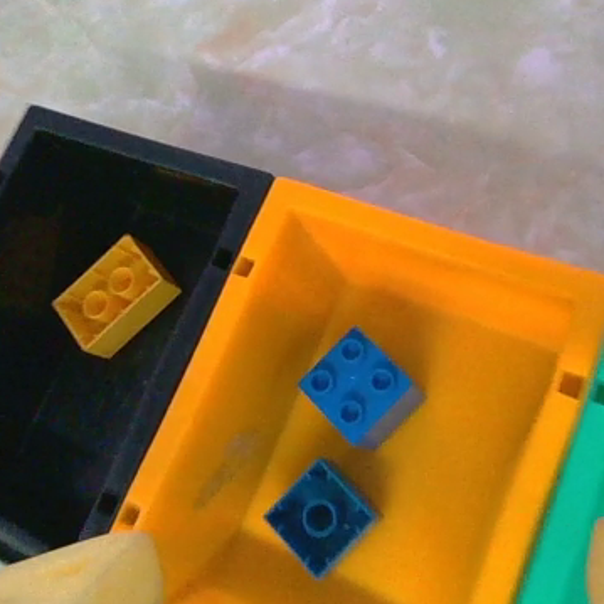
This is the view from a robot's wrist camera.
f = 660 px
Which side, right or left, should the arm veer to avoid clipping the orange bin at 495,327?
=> left
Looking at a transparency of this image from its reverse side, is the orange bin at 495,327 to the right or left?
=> left
